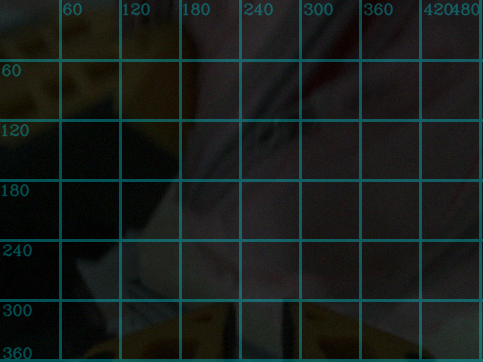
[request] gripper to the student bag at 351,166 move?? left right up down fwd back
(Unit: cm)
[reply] right 2.3 / up 4.2 / forward 0.9
